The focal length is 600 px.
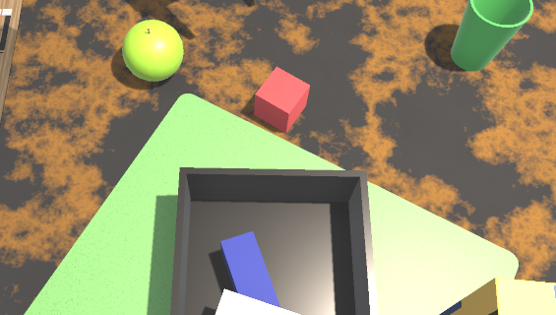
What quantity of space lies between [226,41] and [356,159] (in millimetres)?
237

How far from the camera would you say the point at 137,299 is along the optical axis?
64.6cm

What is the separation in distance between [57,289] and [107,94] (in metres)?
0.254

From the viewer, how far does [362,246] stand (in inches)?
24.62

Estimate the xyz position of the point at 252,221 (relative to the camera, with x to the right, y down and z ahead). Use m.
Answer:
(-0.030, 0.074, 0.691)

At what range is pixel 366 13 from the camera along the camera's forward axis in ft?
2.756

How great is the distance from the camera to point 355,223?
664mm

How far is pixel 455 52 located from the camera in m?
0.800

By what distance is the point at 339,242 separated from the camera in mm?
688

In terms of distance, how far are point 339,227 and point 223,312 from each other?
0.591ft

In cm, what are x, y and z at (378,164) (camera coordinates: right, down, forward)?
(12.1, 0.9, 73.8)

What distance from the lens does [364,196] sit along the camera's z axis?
636 millimetres

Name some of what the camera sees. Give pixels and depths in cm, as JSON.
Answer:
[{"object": "cup", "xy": [484, 33], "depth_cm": 73.0}, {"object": "block", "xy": [248, 269], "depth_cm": 63.0}]

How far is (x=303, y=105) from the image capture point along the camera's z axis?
755 millimetres
